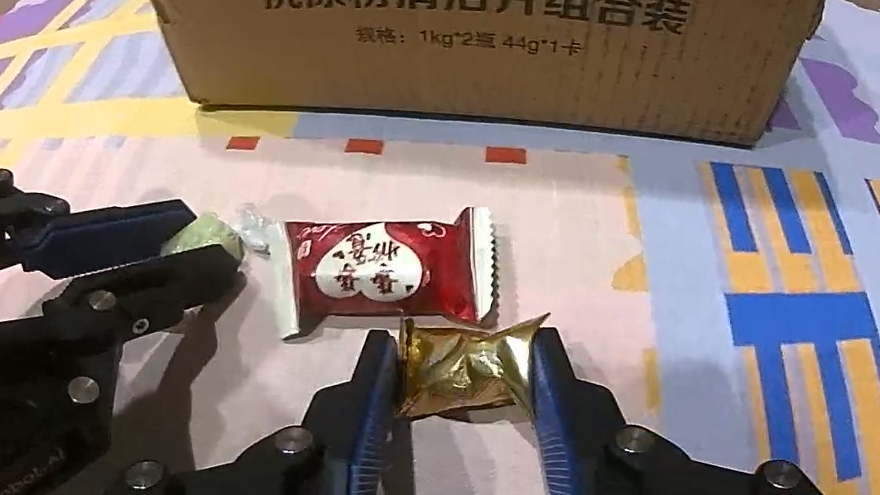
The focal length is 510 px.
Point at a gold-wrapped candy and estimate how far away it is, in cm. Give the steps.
Pixel: (451, 367)
Opposite edges: (470, 327), (473, 407)
Size in the image = √((473 - 470)² + (407 - 327)²) = 80 px
Physical size ≈ 1.9 cm
Distance from the camera = focal length × physical size / size in the image = 510 × 1.9 / 80 = 12.1 cm
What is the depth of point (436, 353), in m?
0.117
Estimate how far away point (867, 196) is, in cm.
16.2
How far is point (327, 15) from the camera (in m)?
0.152
